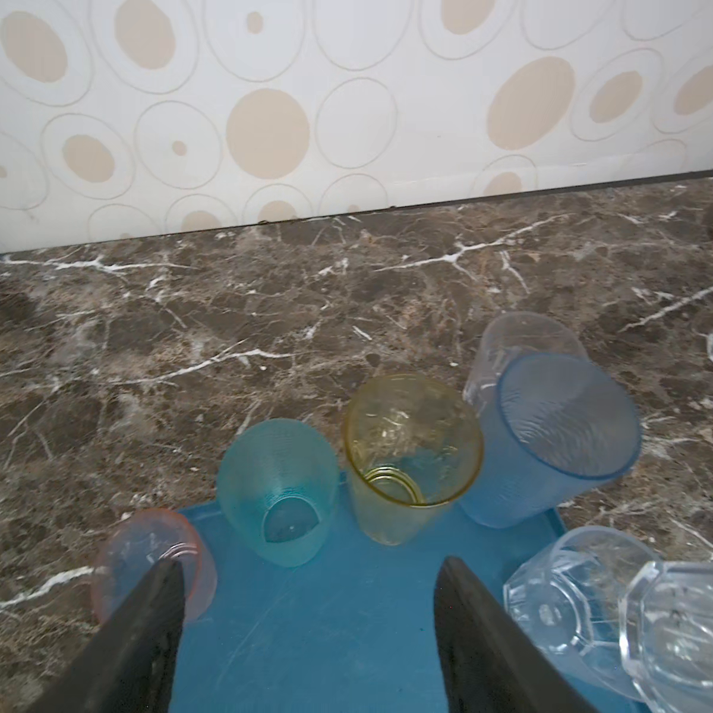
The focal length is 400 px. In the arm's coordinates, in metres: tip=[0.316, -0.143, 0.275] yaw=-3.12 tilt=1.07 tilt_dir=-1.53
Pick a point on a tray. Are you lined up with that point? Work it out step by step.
Tray: at (313, 637)
Spot straight below the gripper: (313, 635)
Gap right in the image ≈ -0.001 m
Gap up in the image ≈ -0.001 m
Image right, in the arm's axes = (cos(yaw), sin(yaw)) = (cos(-3.12), sin(-3.12)) = (-1.000, -0.022)
Image up, in the arm's axes = (-sin(yaw), cos(yaw)) = (0.022, -1.000)
Move = gap right × image right + gap up × image up = -0.001 × (-1.000, -0.022) + (-0.001) × (0.022, -1.000) = (0.001, 0.001) m
Goal = tip + move = (0.316, -0.143) + (0.001, 0.001) = (0.317, -0.142) m
Distance to move = √(0.001² + 0.001²) = 0.001 m
Lined up (within 0.02 m)? 0.001 < 0.02, so yes
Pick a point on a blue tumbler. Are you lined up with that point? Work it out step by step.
Blue tumbler: at (277, 476)
Spot straight below the gripper: (313, 635)
Gap right in the image ≈ -0.028 m
Gap up in the image ≈ 0.101 m
Image right, in the arm's axes = (cos(yaw), sin(yaw)) = (cos(-3.12), sin(-3.12)) = (-1.000, -0.022)
Image up, in the arm's axes = (-sin(yaw), cos(yaw)) = (0.022, -1.000)
Move = gap right × image right + gap up × image up = -0.028 × (-1.000, -0.022) + 0.101 × (0.022, -1.000) = (0.030, -0.100) m
Goal = tip + move = (0.316, -0.143) + (0.030, -0.100) = (0.346, -0.243) m
Distance to move = √(0.030² + (-0.100)²) = 0.104 m
Lined up (within 0.02 m)? 0.104 ≥ 0.02, so no
